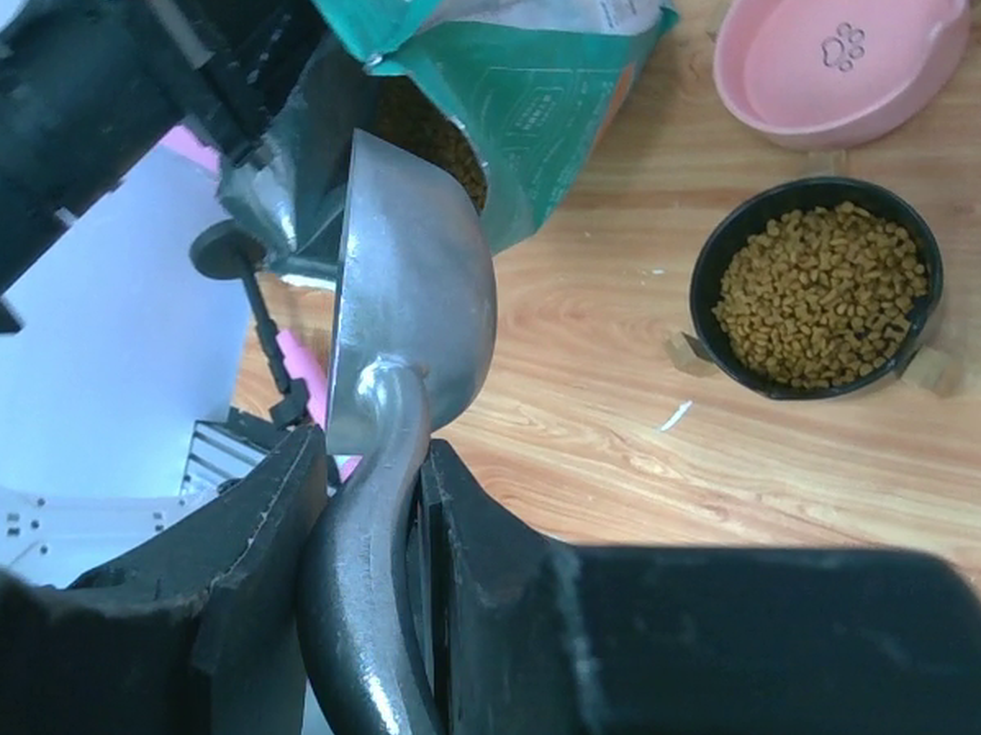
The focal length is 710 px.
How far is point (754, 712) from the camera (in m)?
0.030
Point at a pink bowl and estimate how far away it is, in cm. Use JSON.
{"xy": [842, 41], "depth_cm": 41.9}
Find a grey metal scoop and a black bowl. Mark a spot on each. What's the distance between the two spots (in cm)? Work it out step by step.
Grey metal scoop: at (418, 290), depth ≈ 16.0 cm
Black bowl: at (818, 192), depth ≈ 39.9 cm
Difference in the image plane ≈ 24.9 cm
Depth difference = 39.9 - 16.0 = 23.9 cm
Distance = √(difference in the image plane² + depth difference²) = √(24.9² + 23.9²) = 34.5 cm
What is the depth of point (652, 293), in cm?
50.9
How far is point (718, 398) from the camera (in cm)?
46.7
